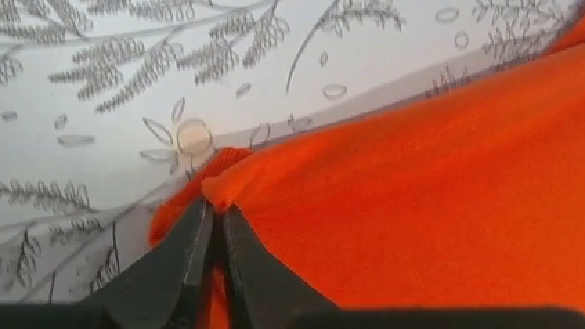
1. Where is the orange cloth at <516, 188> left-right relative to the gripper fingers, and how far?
right: 108 millimetres
